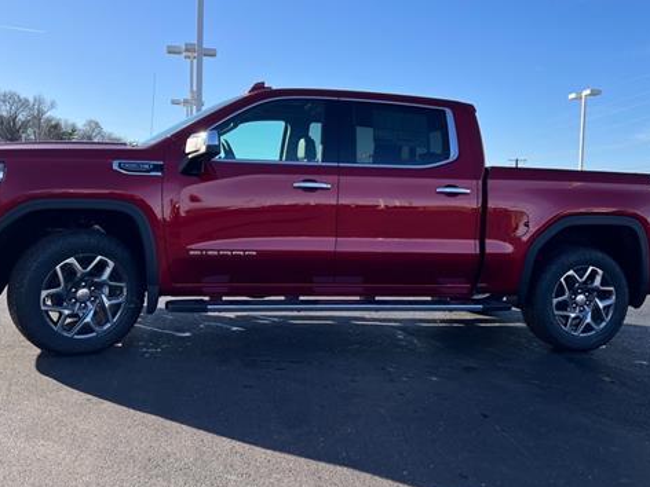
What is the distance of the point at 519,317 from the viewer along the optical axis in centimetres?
673

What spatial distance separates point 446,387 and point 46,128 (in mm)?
73827

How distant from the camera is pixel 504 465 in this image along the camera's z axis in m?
3.14

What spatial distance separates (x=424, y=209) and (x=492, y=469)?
86.0 inches

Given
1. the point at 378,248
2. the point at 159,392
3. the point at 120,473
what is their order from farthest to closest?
the point at 378,248
the point at 159,392
the point at 120,473

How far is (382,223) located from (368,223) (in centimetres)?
11

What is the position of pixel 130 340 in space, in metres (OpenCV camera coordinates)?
(-1.63, 0.81, 5.12)

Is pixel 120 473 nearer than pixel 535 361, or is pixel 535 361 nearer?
pixel 120 473

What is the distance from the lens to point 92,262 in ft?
14.6

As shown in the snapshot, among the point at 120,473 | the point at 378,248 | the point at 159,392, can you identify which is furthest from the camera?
the point at 378,248

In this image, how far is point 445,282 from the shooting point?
5.00 m

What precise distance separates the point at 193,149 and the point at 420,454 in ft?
8.13

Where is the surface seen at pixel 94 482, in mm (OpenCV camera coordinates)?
(-1068, 1105, 2861)

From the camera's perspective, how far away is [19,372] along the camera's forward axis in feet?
13.9

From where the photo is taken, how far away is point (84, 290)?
14.6 feet

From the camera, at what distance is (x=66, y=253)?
4368mm

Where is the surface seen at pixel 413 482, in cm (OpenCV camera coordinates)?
(43, 114, 295)

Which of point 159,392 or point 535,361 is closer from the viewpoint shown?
point 159,392

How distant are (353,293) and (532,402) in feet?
5.12

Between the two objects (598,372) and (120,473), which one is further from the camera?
(598,372)

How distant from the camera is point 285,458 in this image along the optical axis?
314 cm

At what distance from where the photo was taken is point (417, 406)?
3.86 meters

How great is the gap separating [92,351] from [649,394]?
4.01m
